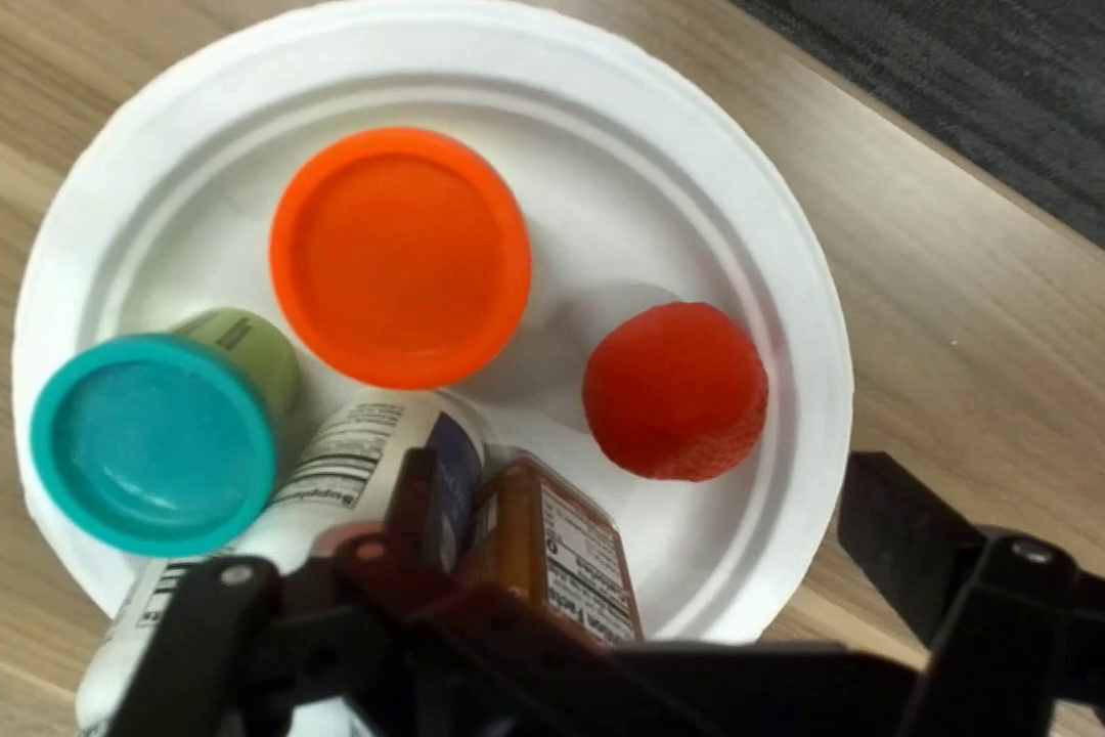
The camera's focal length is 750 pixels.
Of the red ball and the orange lid at x=401, y=257, which lies nearer to the camera?
The orange lid.
Test: the red ball width greater than 20 millimeters?
Yes.
Distance of the teal lid at x=155, y=443 relative to the red ball at x=675, y=392 in millimetres?
116 millimeters.
How far is it from the white plate at x=810, y=338 over to the orange lid at x=401, y=257 in millimetres?
106 millimeters.
